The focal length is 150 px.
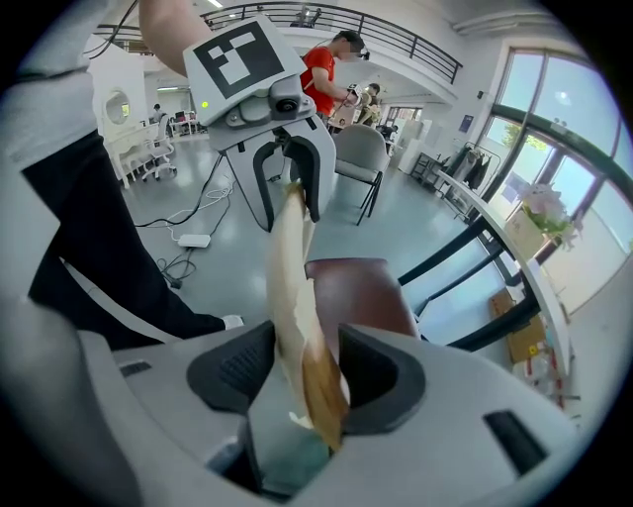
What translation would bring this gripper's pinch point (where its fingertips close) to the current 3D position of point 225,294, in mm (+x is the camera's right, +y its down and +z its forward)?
(-460, 181, 640)

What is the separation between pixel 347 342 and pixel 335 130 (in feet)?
4.559

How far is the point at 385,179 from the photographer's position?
8.654ft

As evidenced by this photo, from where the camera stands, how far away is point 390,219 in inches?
63.68

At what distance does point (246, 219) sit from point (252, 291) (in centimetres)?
65.3

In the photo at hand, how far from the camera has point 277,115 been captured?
3.99 inches

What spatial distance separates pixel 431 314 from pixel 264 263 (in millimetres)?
1261

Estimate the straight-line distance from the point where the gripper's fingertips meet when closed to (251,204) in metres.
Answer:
0.113

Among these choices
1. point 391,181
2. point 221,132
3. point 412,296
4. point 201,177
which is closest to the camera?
point 221,132

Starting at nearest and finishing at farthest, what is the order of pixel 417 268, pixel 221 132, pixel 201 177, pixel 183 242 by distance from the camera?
1. pixel 221 132
2. pixel 417 268
3. pixel 183 242
4. pixel 201 177

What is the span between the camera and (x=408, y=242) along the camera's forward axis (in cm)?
141.9

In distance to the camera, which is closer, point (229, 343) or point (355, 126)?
point (229, 343)

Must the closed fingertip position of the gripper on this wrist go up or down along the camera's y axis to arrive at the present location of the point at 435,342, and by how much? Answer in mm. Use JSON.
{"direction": "down", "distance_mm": 555}

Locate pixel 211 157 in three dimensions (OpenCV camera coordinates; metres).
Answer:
(-1.660, -1.598, 1.999)

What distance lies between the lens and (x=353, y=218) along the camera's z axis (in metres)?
1.453

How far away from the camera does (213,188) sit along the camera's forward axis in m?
1.395

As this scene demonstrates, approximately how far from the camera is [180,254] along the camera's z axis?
83.2 cm

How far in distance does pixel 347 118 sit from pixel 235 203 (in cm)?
420.3

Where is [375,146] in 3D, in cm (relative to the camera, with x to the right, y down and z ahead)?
(43.0, -69.4, 80.5)

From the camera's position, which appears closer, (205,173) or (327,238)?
(327,238)

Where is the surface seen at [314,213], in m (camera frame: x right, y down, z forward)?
(0.005, -0.044, 0.164)

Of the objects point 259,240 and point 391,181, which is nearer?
point 259,240

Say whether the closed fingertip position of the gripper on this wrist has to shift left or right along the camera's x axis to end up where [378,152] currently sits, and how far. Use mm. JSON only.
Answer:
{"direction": "right", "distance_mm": 472}

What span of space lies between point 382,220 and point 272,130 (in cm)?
170.3

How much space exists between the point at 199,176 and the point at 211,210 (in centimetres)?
89.4

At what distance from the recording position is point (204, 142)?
271.5 cm

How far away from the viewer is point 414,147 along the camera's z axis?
314.4 cm
